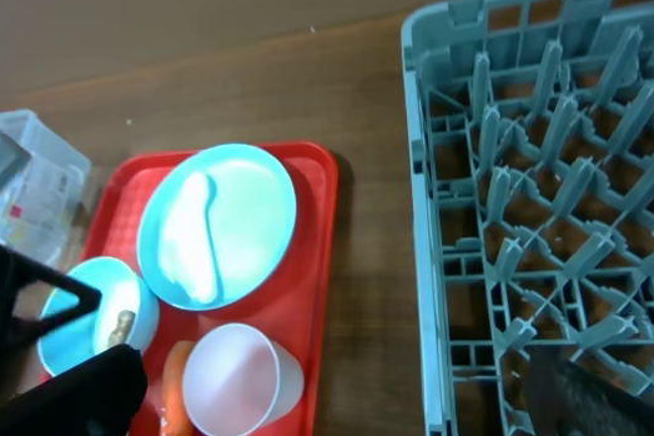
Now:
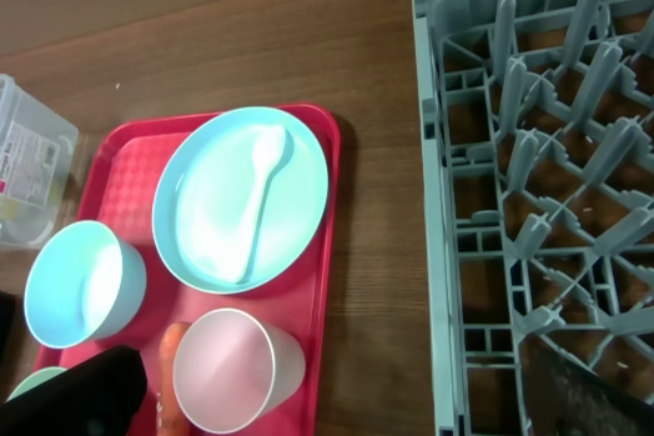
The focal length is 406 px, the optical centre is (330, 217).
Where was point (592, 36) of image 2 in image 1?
[556, 90]
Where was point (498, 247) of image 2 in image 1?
[480, 271]
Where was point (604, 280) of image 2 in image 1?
[573, 300]
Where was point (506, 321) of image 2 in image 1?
[488, 338]
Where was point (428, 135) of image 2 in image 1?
[417, 171]
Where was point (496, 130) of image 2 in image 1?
[476, 167]
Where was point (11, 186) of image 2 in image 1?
[27, 212]
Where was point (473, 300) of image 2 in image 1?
[459, 320]
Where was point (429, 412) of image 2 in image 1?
[420, 421]
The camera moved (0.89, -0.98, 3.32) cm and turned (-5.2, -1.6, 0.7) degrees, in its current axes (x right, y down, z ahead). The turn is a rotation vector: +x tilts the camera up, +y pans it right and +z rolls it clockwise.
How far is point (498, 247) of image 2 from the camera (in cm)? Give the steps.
Same point in image 1: (480, 271)
Lens distortion: small
Corrected for the turn = (480, 271) rotated by (5.2, 1.6, -0.7) degrees = (492, 232)
Disparity in y = 232 − 247 = -15 px
Pixels from centre = 232 − 217 = 15 px
Depth = (focal length × move down − pixels from centre × move ahead) / disparity = (406 × (-0.98) − 15 × 3.32) / (-15) = (-397.88 − 49.8) / (-15) = -447.68 / (-15) = 29.8 cm
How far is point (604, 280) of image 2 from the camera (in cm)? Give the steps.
Same point in image 1: (573, 300)
Lens distortion: small
Corrected for the turn = (573, 300) rotated by (5.2, 1.6, -0.7) degrees = (586, 260)
Disparity in y = 260 − 280 = -20 px
Pixels from centre = 260 − 217 = 43 px
Depth = (focal length × move down − pixels from centre × move ahead) / disparity = (406 × (-0.98) − 43 × 3.32) / (-20) = (-397.88 − 142.76) / (-20) = -540.64 / (-20) = 27.0 cm
